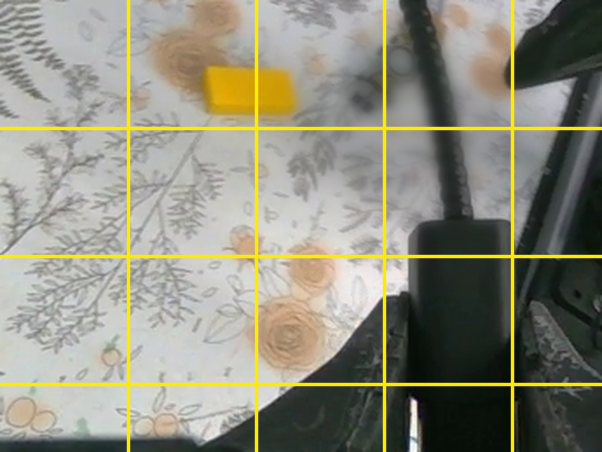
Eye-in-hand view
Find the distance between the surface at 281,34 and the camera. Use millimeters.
496

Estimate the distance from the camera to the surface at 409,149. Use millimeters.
493

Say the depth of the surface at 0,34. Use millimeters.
434

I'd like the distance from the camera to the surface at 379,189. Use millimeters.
472

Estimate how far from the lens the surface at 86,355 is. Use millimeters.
381

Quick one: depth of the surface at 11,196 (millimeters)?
401

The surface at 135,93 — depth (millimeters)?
445

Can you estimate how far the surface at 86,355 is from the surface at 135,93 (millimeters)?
148

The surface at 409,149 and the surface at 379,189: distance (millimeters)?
41

